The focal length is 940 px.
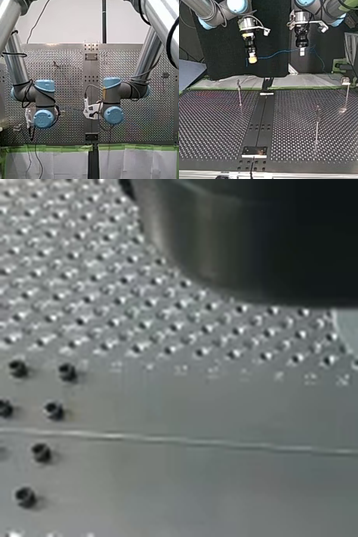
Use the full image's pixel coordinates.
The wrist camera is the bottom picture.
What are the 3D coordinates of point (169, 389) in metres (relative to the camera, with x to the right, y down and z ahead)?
(-0.005, 0.019, 0.577)

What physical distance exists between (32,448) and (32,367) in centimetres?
6.4

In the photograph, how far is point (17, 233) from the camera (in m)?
0.685

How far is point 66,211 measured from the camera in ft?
2.285

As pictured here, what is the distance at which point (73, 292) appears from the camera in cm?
64.2

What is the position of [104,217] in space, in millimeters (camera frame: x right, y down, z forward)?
(-52, -99, 690)

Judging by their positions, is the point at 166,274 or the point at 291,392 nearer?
the point at 291,392

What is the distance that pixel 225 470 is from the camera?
533mm

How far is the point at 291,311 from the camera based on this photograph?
611 mm

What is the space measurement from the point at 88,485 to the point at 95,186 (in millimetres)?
264

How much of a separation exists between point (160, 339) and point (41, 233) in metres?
0.134

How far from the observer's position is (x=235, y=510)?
514 millimetres

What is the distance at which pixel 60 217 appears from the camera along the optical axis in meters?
0.694

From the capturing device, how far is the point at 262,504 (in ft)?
1.690

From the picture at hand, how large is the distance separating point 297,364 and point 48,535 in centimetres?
17.8

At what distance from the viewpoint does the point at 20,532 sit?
52.2cm

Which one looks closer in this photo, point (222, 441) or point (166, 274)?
point (222, 441)

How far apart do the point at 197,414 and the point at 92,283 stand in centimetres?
13.6

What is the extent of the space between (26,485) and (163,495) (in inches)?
2.99

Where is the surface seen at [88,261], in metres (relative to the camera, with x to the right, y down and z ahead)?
(-0.060, -0.065, 0.661)

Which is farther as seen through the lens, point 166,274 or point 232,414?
point 166,274
